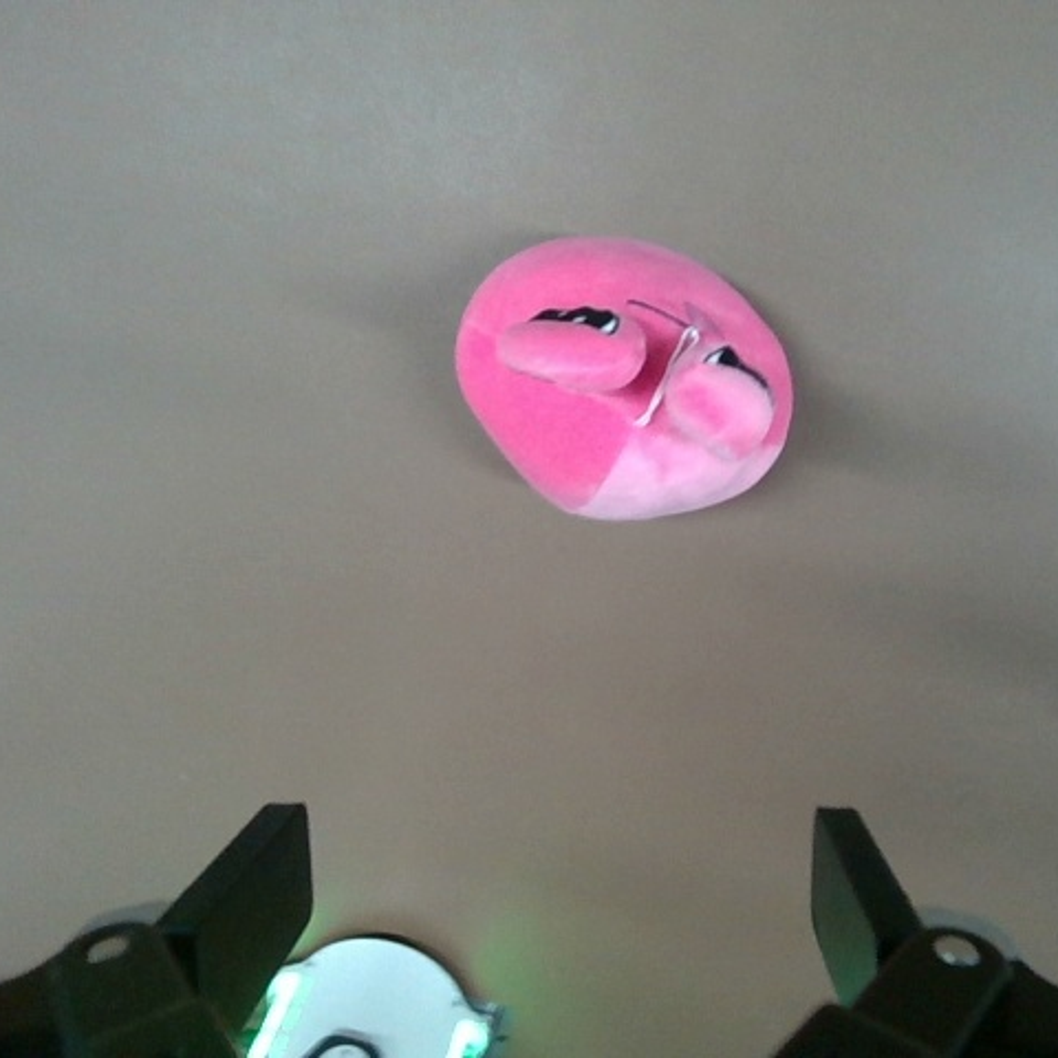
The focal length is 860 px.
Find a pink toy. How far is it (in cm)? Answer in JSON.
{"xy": [627, 380], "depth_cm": 36.7}
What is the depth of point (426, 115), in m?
0.506
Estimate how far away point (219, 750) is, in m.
0.646
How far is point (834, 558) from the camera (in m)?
0.563
